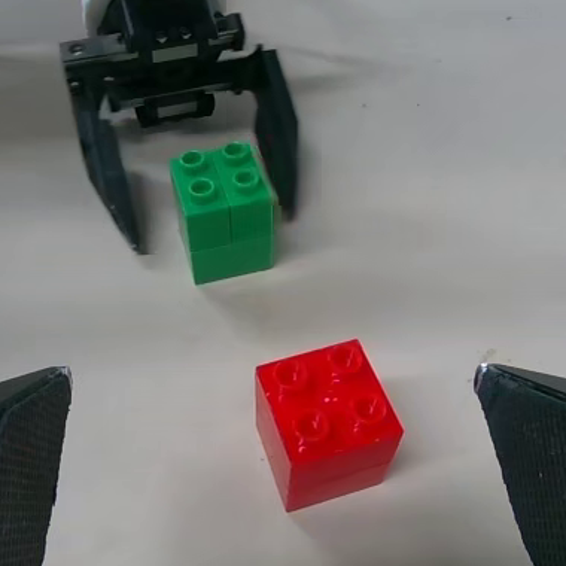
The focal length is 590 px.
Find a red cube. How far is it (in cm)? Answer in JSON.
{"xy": [328, 422], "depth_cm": 14.8}
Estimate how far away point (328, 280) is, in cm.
22.2
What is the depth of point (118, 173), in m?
0.232
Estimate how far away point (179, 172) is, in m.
0.206
